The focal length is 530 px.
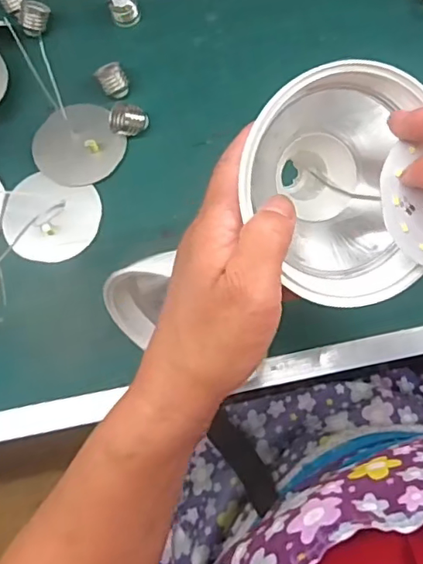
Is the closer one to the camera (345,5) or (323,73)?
(323,73)

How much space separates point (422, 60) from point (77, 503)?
1.492 feet

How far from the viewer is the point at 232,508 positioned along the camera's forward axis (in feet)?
1.536

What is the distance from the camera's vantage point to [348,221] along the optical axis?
0.297 meters

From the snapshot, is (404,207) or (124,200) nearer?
(404,207)

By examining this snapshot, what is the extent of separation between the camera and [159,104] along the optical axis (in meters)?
0.457

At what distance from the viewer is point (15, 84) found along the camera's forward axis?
1.467 feet

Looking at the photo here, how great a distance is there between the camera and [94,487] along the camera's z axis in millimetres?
249

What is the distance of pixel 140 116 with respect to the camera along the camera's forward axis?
43.4 cm

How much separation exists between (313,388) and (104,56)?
0.351 meters

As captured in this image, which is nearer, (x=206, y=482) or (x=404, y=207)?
(x=404, y=207)

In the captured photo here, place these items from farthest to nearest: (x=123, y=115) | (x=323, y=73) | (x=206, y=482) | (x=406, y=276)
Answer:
(x=206, y=482)
(x=123, y=115)
(x=406, y=276)
(x=323, y=73)

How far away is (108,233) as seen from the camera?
44.7 cm

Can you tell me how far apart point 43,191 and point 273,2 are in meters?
0.271

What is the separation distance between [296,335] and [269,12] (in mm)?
300

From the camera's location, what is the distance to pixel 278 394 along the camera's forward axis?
495 millimetres

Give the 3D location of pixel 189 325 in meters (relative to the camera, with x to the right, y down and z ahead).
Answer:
(-0.008, 0.015, 0.225)

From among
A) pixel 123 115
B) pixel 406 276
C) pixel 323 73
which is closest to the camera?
pixel 323 73

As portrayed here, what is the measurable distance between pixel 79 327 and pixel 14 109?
0.190 meters

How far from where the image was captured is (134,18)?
46.9cm

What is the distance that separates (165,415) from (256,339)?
0.160ft

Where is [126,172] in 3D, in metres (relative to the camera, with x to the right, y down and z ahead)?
(-0.071, -0.095, 0.450)

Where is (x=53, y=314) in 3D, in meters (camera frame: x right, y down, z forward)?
(-0.121, 0.020, 0.445)
